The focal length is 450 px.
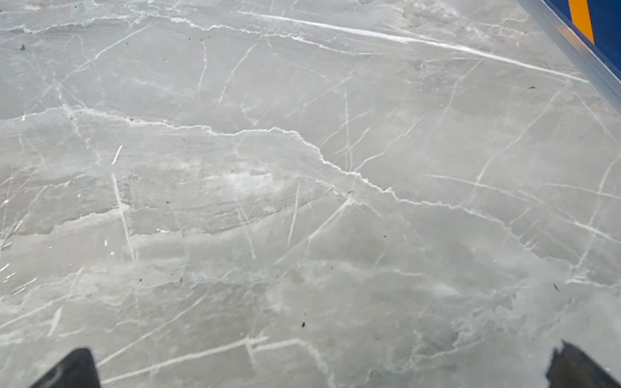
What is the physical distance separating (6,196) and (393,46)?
0.23 m

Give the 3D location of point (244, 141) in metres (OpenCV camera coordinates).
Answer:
(-0.037, -0.029, 0.255)

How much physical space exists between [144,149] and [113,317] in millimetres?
85

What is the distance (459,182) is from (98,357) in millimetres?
179

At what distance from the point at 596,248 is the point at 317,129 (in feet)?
0.48

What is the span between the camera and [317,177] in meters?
0.24

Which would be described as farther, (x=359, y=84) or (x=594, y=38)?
(x=594, y=38)

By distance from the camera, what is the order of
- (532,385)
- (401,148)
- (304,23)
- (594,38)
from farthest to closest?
(594,38), (304,23), (401,148), (532,385)

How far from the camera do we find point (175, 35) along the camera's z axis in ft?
1.00

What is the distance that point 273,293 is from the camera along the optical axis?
0.21 metres

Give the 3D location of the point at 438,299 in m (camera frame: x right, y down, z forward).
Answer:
(0.056, 0.041, 0.206)

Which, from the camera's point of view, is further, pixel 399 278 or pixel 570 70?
pixel 570 70

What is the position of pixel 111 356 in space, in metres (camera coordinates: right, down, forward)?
(-0.082, 0.061, 0.205)

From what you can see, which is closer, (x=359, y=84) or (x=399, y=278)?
(x=399, y=278)

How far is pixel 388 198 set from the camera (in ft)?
0.76

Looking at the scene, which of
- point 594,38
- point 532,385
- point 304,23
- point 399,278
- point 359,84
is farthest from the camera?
point 594,38

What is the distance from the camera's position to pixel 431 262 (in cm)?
21.4

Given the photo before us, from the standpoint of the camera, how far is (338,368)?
19.6cm

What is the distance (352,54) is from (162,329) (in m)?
0.18

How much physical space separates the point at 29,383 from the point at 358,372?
13.3cm

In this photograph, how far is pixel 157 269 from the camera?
0.728 feet

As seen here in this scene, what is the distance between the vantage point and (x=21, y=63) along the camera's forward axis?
0.30 meters

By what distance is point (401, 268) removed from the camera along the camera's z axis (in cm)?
21.3
